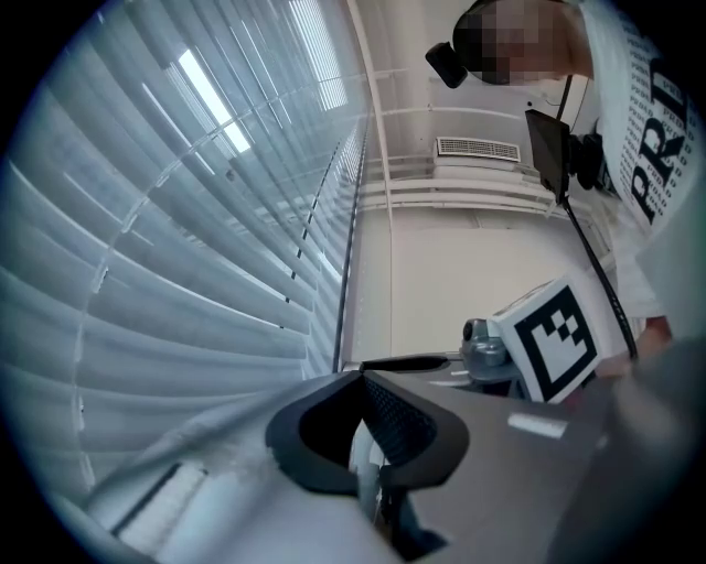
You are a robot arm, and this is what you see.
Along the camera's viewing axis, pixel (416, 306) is 136.1 cm out.
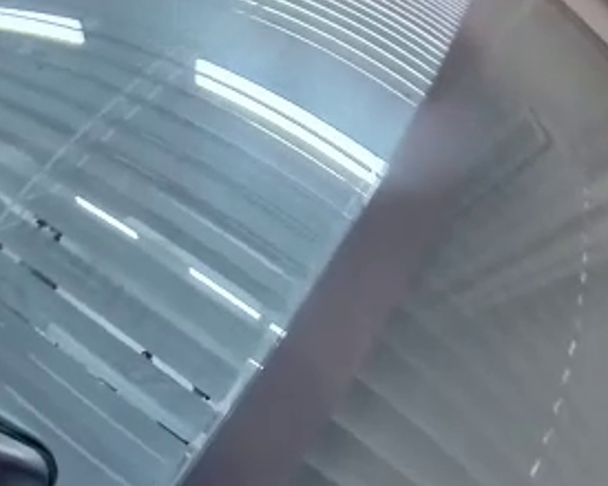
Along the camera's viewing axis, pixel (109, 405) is 11.5 cm out.
